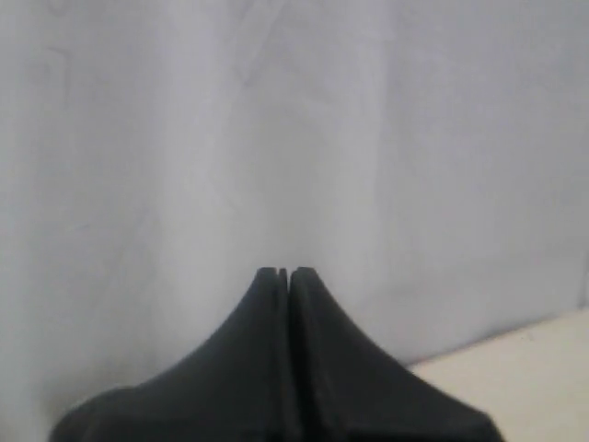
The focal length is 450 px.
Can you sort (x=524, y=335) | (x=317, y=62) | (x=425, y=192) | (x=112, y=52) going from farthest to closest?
(x=524, y=335)
(x=425, y=192)
(x=317, y=62)
(x=112, y=52)

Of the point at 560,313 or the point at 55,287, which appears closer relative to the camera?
the point at 55,287

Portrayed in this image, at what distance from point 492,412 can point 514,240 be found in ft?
0.820

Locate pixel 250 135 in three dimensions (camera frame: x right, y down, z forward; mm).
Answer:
(-44, -67, 469)

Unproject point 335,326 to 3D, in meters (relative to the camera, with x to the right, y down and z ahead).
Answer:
(0.008, 0.024, 0.088)

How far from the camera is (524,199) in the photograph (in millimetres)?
664

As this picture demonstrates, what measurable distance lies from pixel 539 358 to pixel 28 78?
2.337 feet

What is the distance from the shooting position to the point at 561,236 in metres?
0.720

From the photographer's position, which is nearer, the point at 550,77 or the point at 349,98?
the point at 349,98

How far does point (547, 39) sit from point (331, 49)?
32.2 cm

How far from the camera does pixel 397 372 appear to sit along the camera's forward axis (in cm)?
7.2

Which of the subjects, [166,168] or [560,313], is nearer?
[166,168]

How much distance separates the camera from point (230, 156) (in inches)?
18.22

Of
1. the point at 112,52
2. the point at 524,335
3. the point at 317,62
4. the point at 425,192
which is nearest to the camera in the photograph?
the point at 112,52

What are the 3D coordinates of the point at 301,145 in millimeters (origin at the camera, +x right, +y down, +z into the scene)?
(9, -59, 497)

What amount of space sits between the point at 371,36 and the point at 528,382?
0.486m

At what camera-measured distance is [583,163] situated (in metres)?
0.697

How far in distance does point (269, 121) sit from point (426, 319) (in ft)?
1.193

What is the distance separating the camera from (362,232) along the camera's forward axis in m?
0.555

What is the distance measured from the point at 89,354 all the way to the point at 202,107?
0.873 ft

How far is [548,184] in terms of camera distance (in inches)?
26.66

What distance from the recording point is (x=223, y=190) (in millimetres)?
466

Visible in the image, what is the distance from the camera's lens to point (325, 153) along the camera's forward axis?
0.511 m
